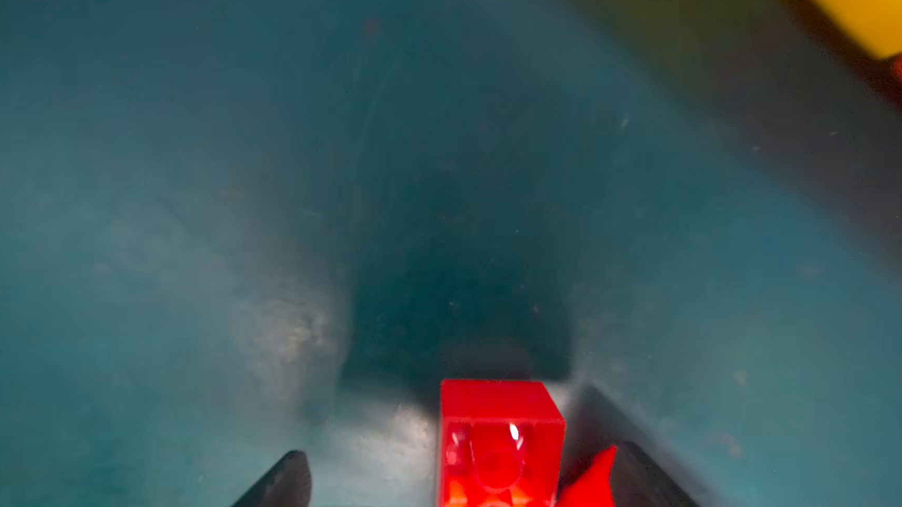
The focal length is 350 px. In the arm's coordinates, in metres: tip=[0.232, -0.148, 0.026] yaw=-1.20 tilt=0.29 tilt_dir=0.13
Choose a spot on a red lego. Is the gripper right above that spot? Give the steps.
Red lego: at (501, 419)
Where the gripper would land: (452, 458)
Offset right in the image ≈ 0.013 m
Offset up in the image ≈ 0.010 m
Image right, in the arm's axes = (cos(yaw), sin(yaw)) = (cos(-1.20), sin(-1.20)) = (0.362, -0.932)
Image up, in the arm's axes = (-sin(yaw), cos(yaw)) = (0.932, 0.362)
Move = offset right · image right + offset up · image up = 0.013 · (0.362, -0.932) + 0.010 · (0.932, 0.362) = (0.014, -0.008) m
New position = tip + move = (0.232, -0.148) + (0.014, -0.008) = (0.246, -0.156) m
Length of the move = √(0.014² + (-0.008)²) = 0.016 m
Lined up (within 0.02 m)? 0.016 < 0.02, so yes
